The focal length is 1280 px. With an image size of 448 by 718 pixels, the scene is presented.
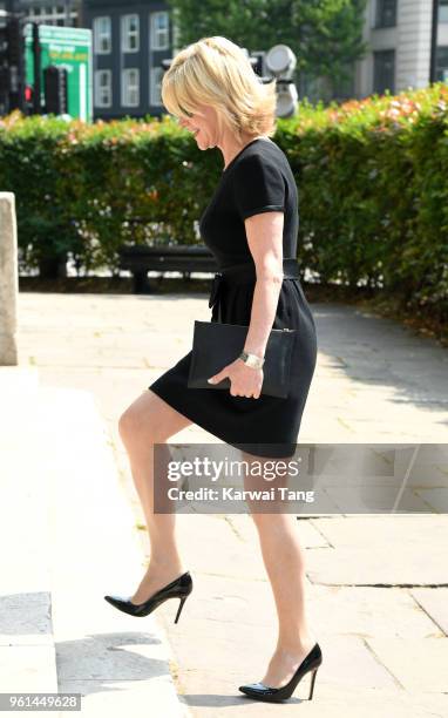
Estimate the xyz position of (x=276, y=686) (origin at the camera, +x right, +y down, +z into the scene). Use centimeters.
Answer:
(15, 91, 356)

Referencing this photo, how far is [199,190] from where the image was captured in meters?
16.4

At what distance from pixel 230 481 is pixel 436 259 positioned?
5.53 meters

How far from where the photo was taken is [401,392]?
28.3 ft

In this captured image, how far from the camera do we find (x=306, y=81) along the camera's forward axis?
63250mm

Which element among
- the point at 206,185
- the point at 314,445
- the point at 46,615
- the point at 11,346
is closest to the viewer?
the point at 46,615

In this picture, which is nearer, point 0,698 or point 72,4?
point 0,698

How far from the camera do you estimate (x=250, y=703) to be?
361cm

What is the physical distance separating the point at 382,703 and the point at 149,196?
527 inches

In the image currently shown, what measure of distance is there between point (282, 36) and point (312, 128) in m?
42.6

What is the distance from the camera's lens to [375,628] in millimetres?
4273

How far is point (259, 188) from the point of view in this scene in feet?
11.2

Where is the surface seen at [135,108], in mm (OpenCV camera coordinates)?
(-5229, -14787, 75562)

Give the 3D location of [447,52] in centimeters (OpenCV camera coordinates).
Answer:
(1037, -1424, 5941)

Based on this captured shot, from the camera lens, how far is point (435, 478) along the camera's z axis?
6242 millimetres

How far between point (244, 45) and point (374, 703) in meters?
54.3

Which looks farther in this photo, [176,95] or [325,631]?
[325,631]

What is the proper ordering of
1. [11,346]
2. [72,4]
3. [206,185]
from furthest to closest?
1. [72,4]
2. [206,185]
3. [11,346]

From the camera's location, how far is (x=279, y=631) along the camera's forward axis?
3.57 m

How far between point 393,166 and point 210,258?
13.2 ft

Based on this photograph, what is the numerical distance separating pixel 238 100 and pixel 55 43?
3084 centimetres

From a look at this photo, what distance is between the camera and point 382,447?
693 centimetres

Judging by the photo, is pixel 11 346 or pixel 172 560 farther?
pixel 11 346
